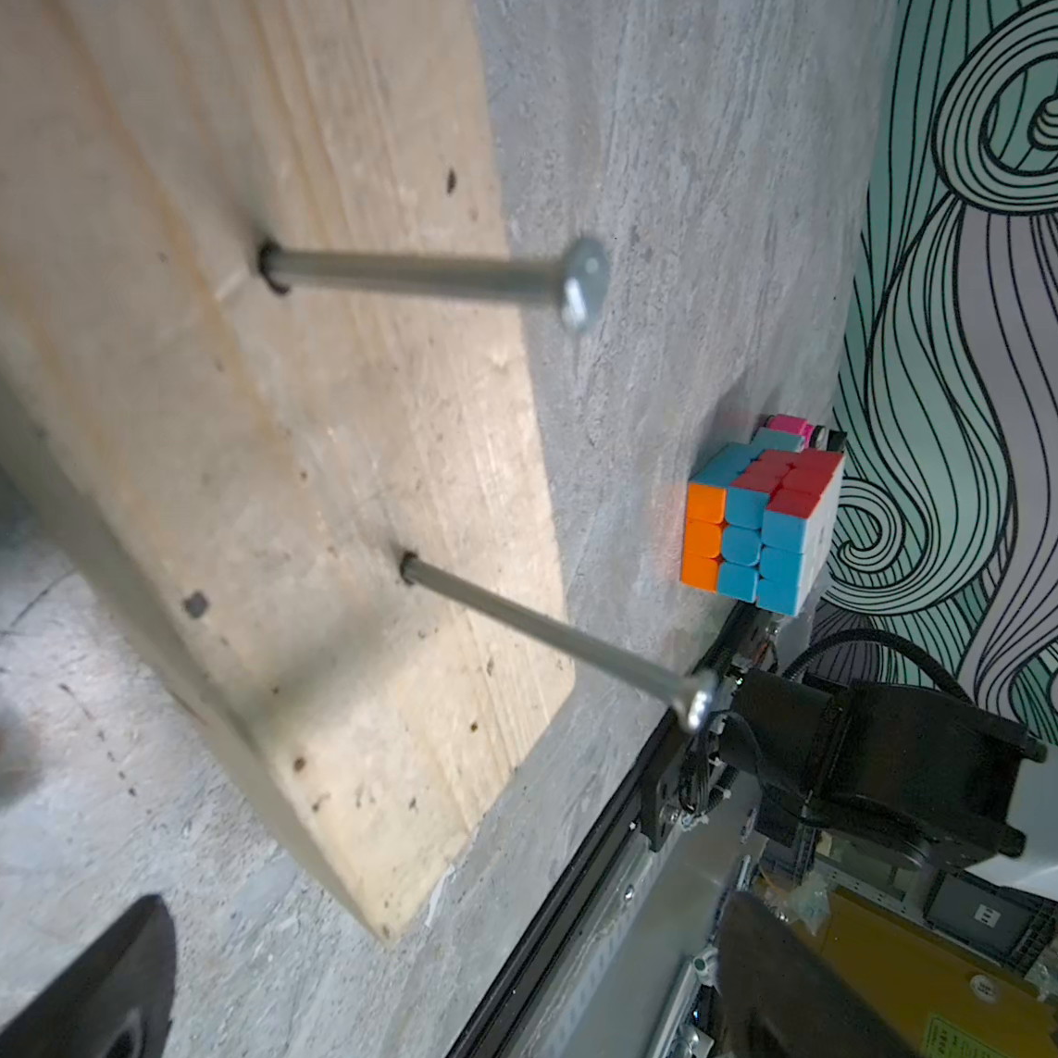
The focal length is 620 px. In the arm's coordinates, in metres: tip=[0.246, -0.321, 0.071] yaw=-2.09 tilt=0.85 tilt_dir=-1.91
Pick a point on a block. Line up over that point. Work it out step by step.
Block: pixel (737, 580)
Going straight down, the gripper lands at: (347, 840)
Error right in the picture ≈ 0.251 m
Error up in the picture ≈ -0.027 m, after correcting for the viewing angle (in raw pixels, the point is above the landing spot)
Picture right, in the arm's axes = (cos(yaw), sin(yaw)) = (cos(-2.09), sin(-2.09)) = (-0.496, -0.868)
Picture up, in the arm's axes = (-sin(yaw), cos(yaw)) = (0.868, -0.496)
Move = error right · picture right + error up · picture up = 0.251 · (-0.496, -0.868) + (-0.027) · (0.868, -0.496) = (-0.148, -0.204) m
Target = tip + move = (0.246, -0.321) + (-0.148, -0.204) = (0.098, -0.525) m
Length of the move = √((-0.148)² + (-0.204)²) = 0.252 m
Lined up to begin with (within 0.02 m)? 0.252 ≥ 0.02, so no
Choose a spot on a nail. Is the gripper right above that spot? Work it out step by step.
Nail: pixel (570, 280)
Going straight down, the gripper lands at: (347, 840)
Error right in the picture ≈ -0.010 m, after correcting for the viewing angle (in raw pixels, the point is right of the landing spot)
Error up in the picture ≈ 0.083 m
Picture right, in the arm's axes = (cos(yaw), sin(yaw)) = (cos(-2.09), sin(-2.09)) = (-0.496, -0.868)
Picture up, in the arm's axes = (-sin(yaw), cos(yaw)) = (0.868, -0.496)
Move = error right · picture right + error up · picture up = -0.010 · (-0.496, -0.868) + 0.083 · (0.868, -0.496) = (0.077, -0.032) m
Target = tip + move = (0.246, -0.321) + (0.077, -0.032) = (0.323, -0.353) m
Length of the move = √(0.077² + (-0.032)²) = 0.083 m
Lined up (within 0.02 m)? 0.083 ≥ 0.02, so no
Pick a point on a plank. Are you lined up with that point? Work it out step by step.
Plank: pixel (52, 164)
Going straight down, the gripper lands at: (347, 840)
Error right in the picture ≈ -0.031 m
Error up in the picture ≈ 0.093 m
Picture right, in the arm's axes = (cos(yaw), sin(yaw)) = (cos(-2.09), sin(-2.09)) = (-0.496, -0.868)
Picture up, in the arm's axes = (-sin(yaw), cos(yaw)) = (0.868, -0.496)
Move = error right · picture right + error up · picture up = -0.031 · (-0.496, -0.868) + 0.093 · (0.868, -0.496) = (0.096, -0.019) m
Target = tip + move = (0.246, -0.321) + (0.096, -0.019) = (0.342, -0.340) m
Length of the move = √(0.096² + (-0.019)²) = 0.098 m
Lined up (within 0.02 m)? 0.098 ≥ 0.02, so no
